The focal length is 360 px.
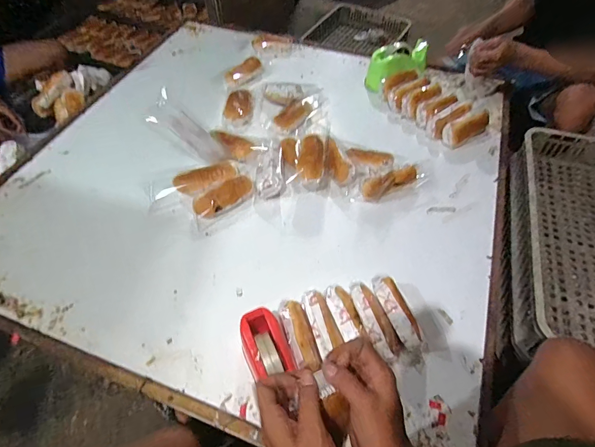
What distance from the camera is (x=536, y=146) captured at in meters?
1.01

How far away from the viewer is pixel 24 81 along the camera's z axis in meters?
1.28

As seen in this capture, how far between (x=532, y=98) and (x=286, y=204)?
2.929 ft

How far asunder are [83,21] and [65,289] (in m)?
1.94

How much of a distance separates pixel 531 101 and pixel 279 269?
1.00m

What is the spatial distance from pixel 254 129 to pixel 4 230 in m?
0.65

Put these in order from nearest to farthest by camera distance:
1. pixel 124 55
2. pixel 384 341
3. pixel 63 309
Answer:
pixel 384 341 < pixel 63 309 < pixel 124 55

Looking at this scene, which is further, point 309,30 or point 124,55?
point 309,30

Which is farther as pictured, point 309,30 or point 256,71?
point 309,30

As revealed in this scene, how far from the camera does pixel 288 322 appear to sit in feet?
2.16

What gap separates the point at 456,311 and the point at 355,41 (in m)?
1.78

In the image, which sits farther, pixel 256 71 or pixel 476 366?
pixel 256 71

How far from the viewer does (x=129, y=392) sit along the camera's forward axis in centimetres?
63.7

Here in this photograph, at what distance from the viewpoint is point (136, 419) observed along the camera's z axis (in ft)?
2.01

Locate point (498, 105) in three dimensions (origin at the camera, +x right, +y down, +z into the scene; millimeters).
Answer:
(635, -372, 1145)

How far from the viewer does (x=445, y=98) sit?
1063 mm

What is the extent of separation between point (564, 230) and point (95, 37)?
89.30 inches

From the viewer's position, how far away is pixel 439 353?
68.5cm

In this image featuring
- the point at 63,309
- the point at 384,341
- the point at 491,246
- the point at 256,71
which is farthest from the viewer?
the point at 256,71

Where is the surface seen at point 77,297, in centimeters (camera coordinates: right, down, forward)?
(-45.3, 15.3, 75.2)

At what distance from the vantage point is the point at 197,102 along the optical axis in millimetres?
1080

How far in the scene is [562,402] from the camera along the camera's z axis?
0.48 m

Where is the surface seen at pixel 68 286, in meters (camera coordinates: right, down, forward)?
(-0.484, 0.132, 0.769)
